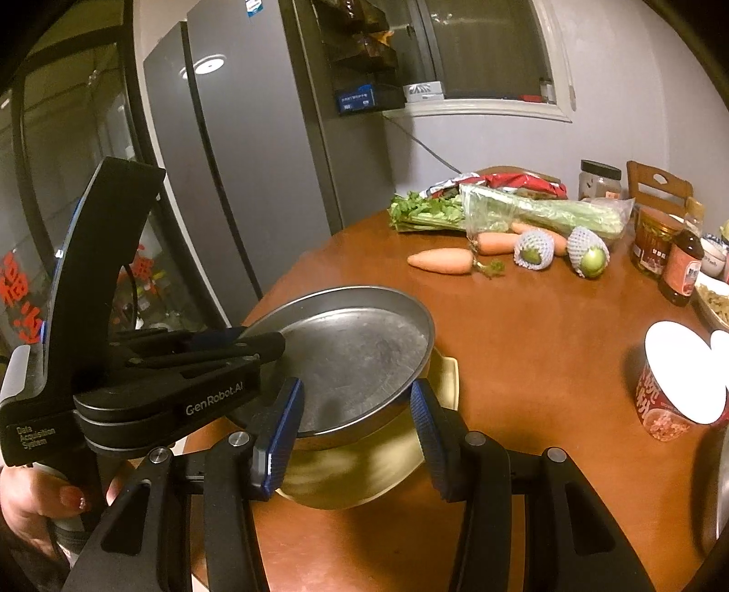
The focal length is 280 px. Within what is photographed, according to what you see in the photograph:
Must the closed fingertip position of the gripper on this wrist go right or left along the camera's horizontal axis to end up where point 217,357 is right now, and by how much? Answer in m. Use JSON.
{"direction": "left", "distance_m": 0.068}

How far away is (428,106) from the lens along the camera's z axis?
3.414ft

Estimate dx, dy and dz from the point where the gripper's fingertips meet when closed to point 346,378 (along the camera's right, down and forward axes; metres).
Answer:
(-0.009, 0.004, 0.036)

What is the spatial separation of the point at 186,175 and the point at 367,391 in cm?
136.1

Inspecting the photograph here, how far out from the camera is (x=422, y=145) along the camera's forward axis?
1.181 meters

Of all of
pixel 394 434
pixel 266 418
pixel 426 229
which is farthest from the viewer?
pixel 426 229

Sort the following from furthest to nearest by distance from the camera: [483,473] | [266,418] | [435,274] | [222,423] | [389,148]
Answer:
[389,148] → [435,274] → [222,423] → [266,418] → [483,473]

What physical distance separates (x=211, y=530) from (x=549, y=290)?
36.7 centimetres

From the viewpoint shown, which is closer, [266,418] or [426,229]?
[266,418]

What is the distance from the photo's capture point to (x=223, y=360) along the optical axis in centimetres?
11.6

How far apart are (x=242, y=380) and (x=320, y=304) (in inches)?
4.73

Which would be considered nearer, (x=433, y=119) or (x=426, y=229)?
(x=426, y=229)

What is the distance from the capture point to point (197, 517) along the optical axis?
0.119m

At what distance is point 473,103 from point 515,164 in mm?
349

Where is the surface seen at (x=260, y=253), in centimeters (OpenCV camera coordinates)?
(-41.3, -24.1, 111.0)

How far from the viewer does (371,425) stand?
12.0 centimetres

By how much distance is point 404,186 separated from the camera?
135.1cm

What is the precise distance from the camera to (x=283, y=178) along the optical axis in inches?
33.01

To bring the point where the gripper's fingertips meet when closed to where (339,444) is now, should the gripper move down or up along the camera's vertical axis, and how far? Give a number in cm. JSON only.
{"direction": "down", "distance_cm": 2.5}

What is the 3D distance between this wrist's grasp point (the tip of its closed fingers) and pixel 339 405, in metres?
0.027

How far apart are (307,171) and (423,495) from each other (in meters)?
0.868

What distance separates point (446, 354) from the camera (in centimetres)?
24.4

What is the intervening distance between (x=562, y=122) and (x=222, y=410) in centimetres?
150.9

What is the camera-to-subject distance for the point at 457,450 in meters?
0.072

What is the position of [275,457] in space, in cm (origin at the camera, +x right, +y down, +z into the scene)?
(-2.4, 4.2, 7.1)

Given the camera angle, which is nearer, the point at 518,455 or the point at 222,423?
the point at 518,455

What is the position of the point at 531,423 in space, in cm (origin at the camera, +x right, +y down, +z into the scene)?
(12.8, 8.4, 17.0)
